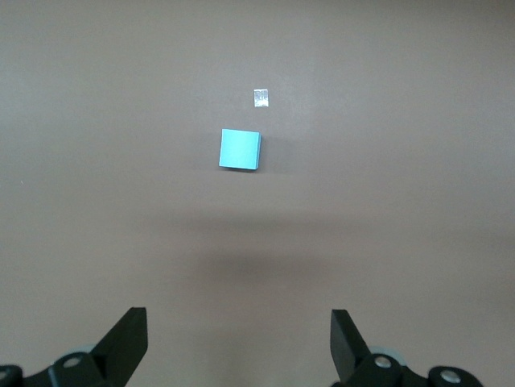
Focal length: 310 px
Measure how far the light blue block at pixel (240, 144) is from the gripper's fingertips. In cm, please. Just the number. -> 40.0
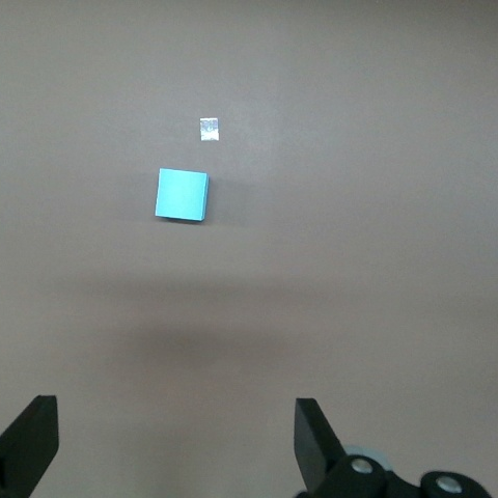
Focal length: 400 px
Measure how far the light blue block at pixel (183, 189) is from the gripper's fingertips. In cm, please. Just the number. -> 40.1
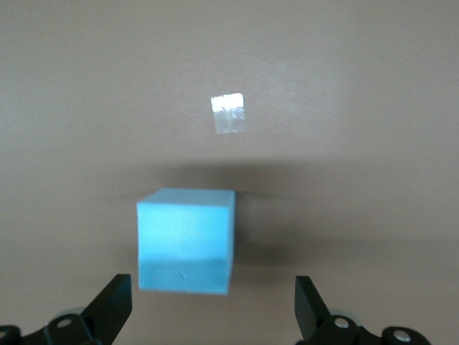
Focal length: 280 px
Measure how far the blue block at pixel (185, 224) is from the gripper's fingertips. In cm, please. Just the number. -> 4.6
